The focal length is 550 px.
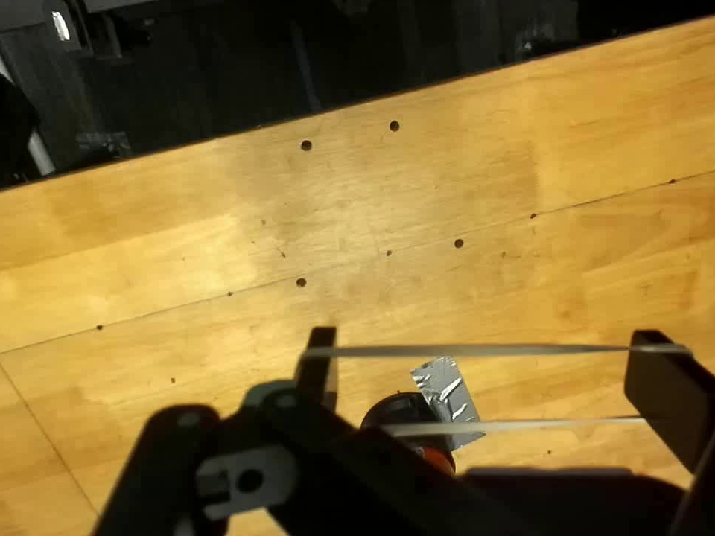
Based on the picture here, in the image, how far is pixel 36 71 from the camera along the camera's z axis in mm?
1194

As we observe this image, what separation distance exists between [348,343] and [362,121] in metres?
0.224

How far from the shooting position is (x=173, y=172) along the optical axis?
48.2cm

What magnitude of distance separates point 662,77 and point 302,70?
34.96 inches

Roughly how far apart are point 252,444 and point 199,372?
0.479m

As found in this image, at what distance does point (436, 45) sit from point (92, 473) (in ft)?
3.497

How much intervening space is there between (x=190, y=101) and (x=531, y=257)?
957mm

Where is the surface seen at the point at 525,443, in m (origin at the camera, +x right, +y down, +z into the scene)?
(0.201, 0.210, 0.645)

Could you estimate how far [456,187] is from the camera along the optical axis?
50.6 cm

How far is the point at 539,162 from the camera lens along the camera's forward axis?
50.3 centimetres

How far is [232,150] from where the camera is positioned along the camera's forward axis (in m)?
0.479

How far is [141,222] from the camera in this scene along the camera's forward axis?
0.497 metres

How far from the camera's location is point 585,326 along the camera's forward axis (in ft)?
1.910

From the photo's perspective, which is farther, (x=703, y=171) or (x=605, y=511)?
(x=703, y=171)

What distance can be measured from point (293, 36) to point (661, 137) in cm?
90.1

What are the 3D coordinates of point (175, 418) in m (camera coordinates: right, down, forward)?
(-0.035, 0.029, 0.106)

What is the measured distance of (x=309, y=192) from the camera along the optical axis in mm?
497

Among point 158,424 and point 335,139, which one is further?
point 335,139

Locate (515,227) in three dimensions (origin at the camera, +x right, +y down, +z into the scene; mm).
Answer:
(154, -40, 528)

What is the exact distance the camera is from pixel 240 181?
0.489m

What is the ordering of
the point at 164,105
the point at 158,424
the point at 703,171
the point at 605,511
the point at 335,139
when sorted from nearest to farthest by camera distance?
1. the point at 605,511
2. the point at 158,424
3. the point at 335,139
4. the point at 703,171
5. the point at 164,105

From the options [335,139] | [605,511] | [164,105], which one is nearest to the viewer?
[605,511]

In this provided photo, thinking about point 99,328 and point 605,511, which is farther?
point 99,328
